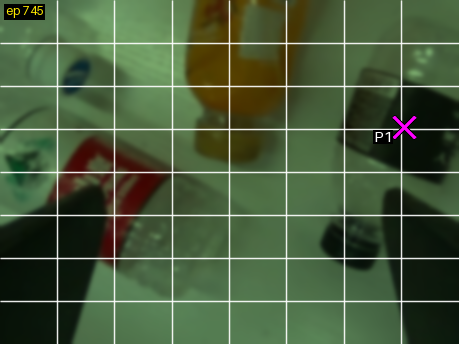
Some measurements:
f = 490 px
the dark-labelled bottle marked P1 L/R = right
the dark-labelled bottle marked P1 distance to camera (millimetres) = 235
